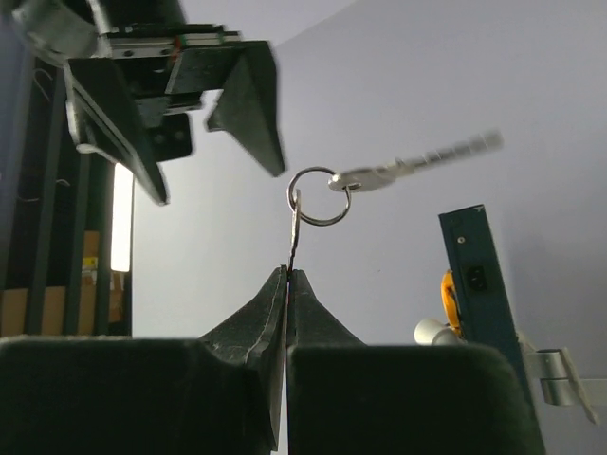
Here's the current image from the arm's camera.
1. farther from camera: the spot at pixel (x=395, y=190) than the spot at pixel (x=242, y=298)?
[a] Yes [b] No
[b]
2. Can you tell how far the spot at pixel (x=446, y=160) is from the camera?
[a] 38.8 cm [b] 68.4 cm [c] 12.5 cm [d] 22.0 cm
[b]
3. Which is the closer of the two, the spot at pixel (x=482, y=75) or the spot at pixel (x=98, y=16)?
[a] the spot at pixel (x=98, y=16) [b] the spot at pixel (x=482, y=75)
[a]
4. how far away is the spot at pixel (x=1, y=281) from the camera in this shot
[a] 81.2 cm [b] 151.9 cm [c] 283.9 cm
[b]
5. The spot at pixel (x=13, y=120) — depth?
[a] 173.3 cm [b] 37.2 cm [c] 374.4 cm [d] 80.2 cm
[a]
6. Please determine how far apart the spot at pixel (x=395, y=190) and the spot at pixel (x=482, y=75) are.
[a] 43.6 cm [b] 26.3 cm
[b]
